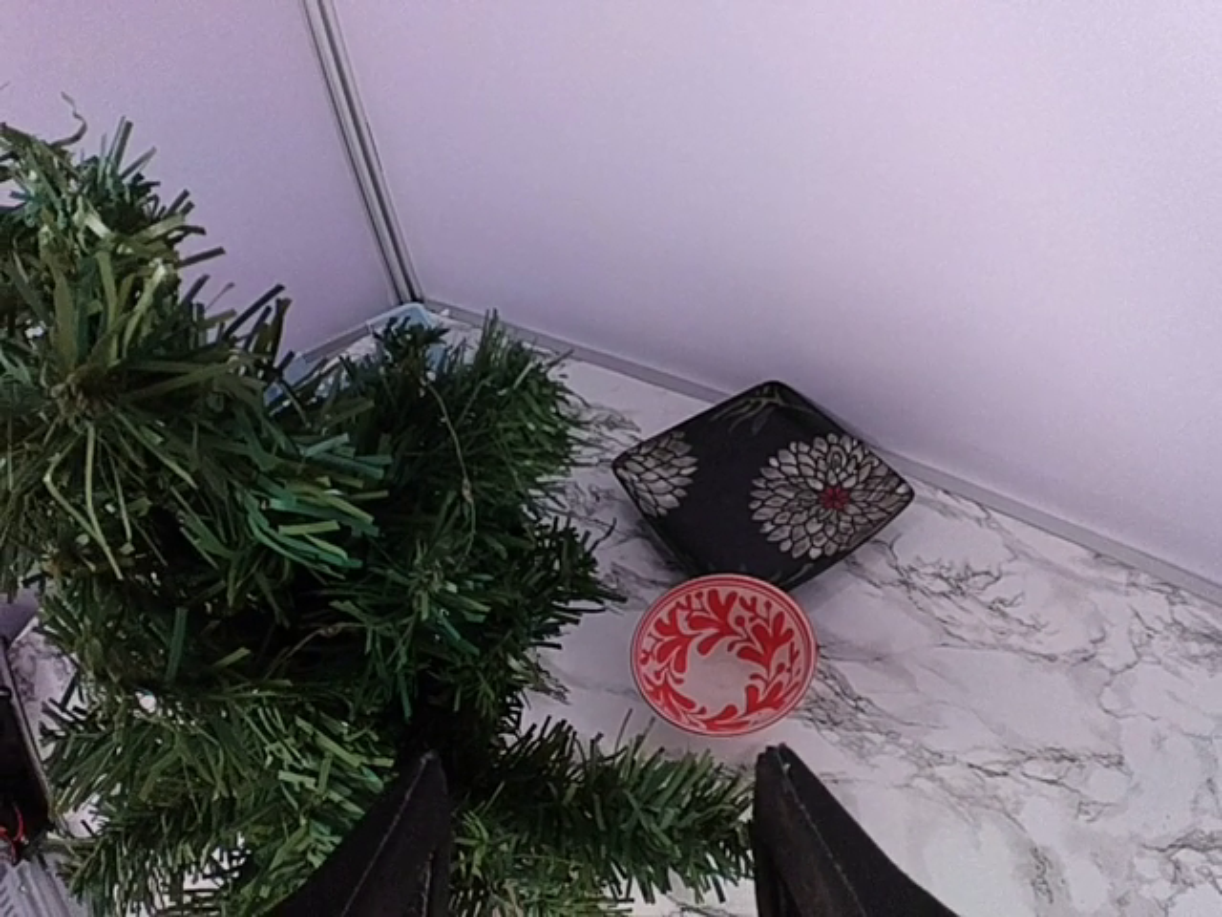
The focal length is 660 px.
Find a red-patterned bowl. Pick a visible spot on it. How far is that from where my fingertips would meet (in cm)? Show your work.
Where the fingertips would meet: at (602, 786), depth ≈ 9.4 cm
Red-patterned bowl: at (722, 648), depth ≈ 43.2 cm
Ahead = object depth - fingertip depth = 43.2 - 9.4 = 33.8 cm
Right of the fingertips ≈ 8.6 cm
Down from the fingertips ≈ 8.2 cm
Straight-line distance = √(ahead² + right² + down²) = √(33.8² + 8.6² + 8.2²) = 35.8 cm
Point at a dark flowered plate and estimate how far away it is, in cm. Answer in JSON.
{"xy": [757, 488], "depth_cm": 54.2}
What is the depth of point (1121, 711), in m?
0.342
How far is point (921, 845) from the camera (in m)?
0.322
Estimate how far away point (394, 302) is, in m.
0.919
